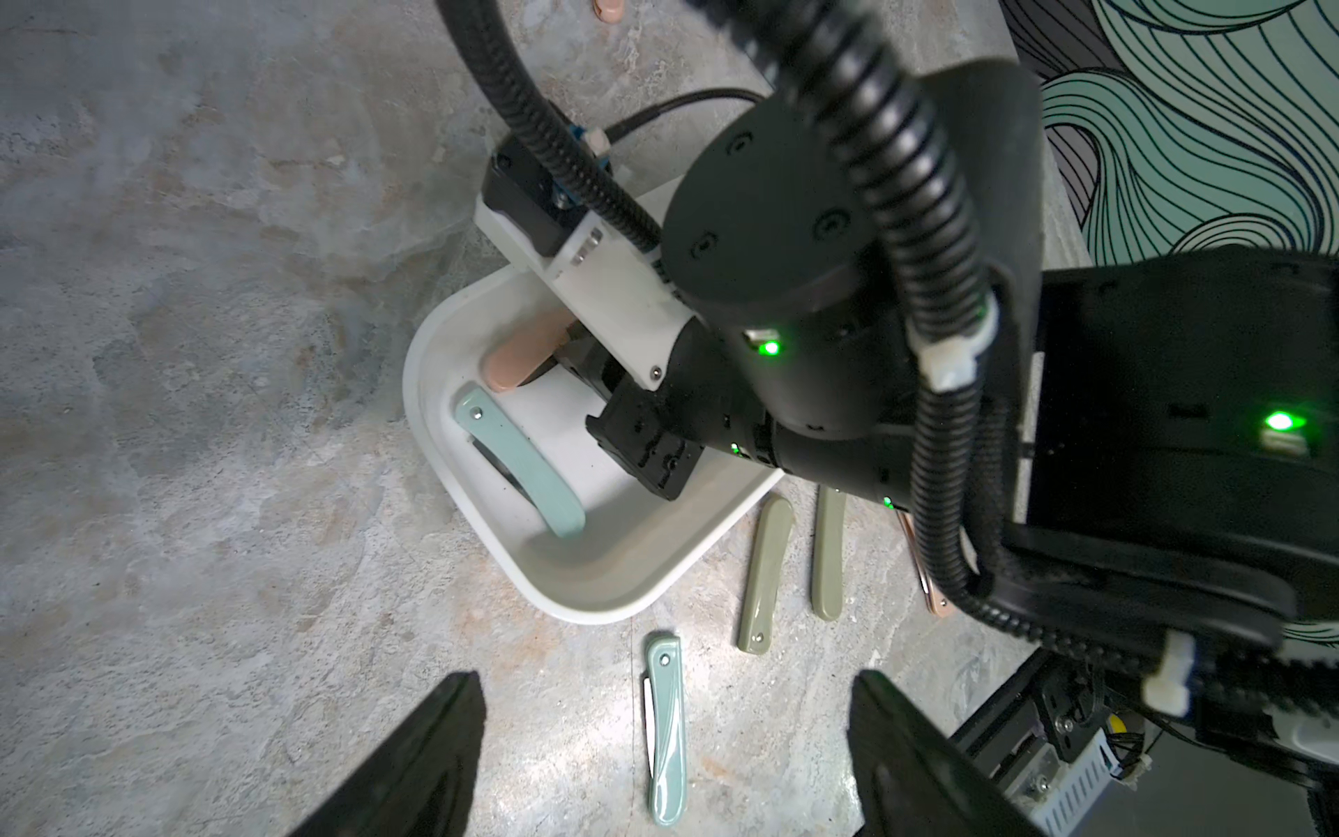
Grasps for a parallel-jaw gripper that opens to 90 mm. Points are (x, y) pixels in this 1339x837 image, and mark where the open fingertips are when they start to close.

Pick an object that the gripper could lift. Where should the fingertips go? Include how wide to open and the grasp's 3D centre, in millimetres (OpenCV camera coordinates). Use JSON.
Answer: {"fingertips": [[736, 562], [786, 577]], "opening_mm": 42, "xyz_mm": [69, 92, 323]}

